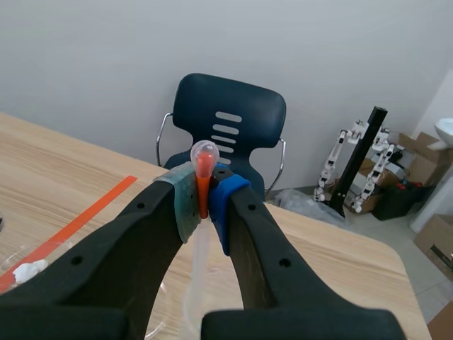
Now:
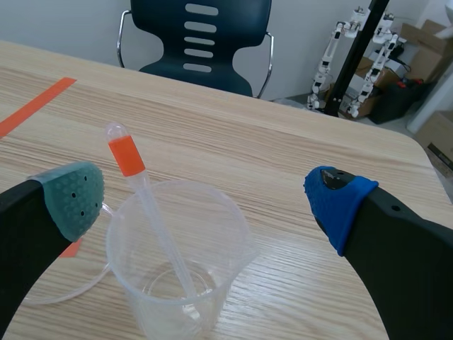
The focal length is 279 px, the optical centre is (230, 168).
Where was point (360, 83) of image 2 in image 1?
[363, 181]
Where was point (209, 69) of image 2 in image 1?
[228, 162]
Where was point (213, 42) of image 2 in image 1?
[234, 141]
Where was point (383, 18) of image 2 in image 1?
[381, 131]
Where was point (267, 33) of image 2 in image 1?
[280, 139]
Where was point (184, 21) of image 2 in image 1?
[213, 124]
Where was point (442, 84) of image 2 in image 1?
[439, 189]
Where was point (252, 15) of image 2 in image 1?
[269, 125]
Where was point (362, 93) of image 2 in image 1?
[365, 191]
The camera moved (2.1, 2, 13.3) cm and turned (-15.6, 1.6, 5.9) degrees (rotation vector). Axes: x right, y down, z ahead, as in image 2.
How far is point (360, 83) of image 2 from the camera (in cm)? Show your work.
Match in image 1: (363, 181)
Lens distortion: small
Without the rotation = (363, 181) rotated by (15.6, -1.6, -5.9) degrees = (354, 91)
Parallax in y = 91 - 83 = 8 px, too small to triangulate
Depth ≈ 171.0 cm
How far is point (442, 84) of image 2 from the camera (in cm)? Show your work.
Match in image 1: (439, 189)
Lens distortion: small
Without the rotation = (439, 189) rotated by (15.6, -1.6, -5.9) degrees = (430, 91)
Parallax in x = 430 - 442 = -12 px
Pixels from centre = 430 - 230 = 200 px
Depth = (focal length · move right - pixels from centre · move ahead) / parallax = (279 · 2.1 - 200 · 13.3) / (-12) = (585.9 - 2660) / (-12) = -2074.1 / (-12) = 172.8 cm
